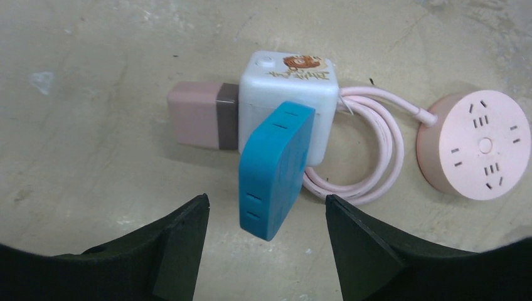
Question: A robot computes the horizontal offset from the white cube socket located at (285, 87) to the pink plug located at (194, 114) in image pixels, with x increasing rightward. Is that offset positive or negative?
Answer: negative

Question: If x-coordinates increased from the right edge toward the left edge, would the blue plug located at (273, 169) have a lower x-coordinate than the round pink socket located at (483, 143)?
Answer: no

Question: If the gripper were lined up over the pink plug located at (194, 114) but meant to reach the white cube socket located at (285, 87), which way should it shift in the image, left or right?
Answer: right

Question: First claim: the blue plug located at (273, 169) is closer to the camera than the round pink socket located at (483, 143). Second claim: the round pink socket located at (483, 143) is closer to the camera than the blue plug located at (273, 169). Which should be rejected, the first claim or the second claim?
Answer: the second claim

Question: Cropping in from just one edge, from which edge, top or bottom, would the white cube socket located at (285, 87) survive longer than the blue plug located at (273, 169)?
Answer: bottom

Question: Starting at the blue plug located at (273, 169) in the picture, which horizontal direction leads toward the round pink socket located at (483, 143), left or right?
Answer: right

